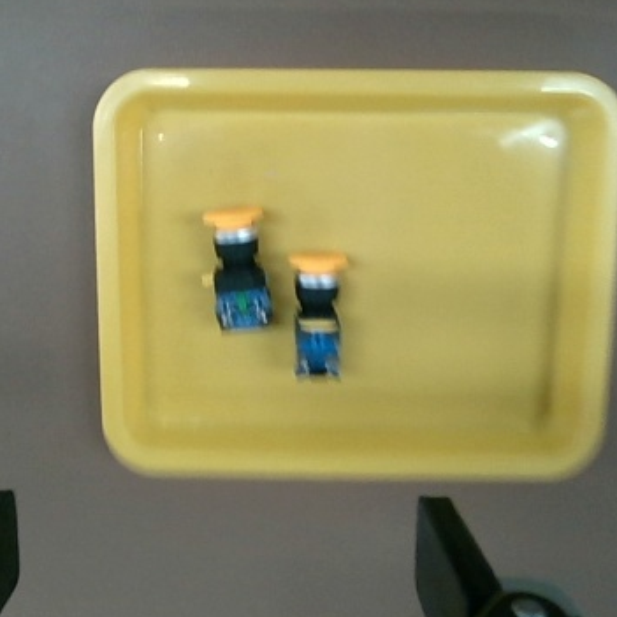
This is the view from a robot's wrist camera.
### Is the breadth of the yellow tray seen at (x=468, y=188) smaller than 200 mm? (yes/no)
no

